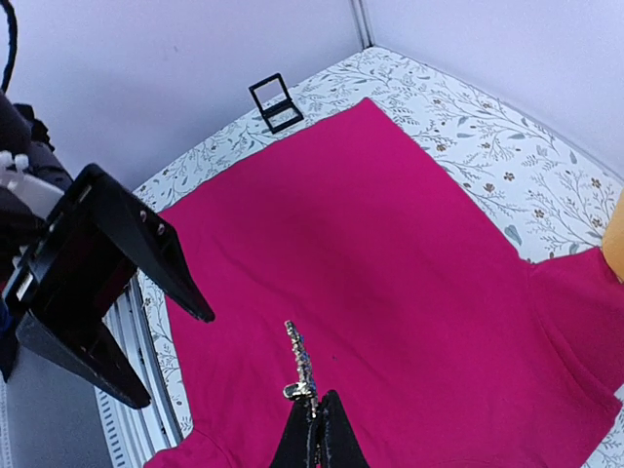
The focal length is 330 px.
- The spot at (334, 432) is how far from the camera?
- 0.068 m.
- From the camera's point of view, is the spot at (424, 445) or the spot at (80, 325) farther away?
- The spot at (424, 445).
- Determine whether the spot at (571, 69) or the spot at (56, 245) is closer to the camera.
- The spot at (56, 245).
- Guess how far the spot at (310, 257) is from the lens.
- 0.438 m.
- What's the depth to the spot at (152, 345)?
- 0.430 m.
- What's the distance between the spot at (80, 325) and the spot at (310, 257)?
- 0.314 m.
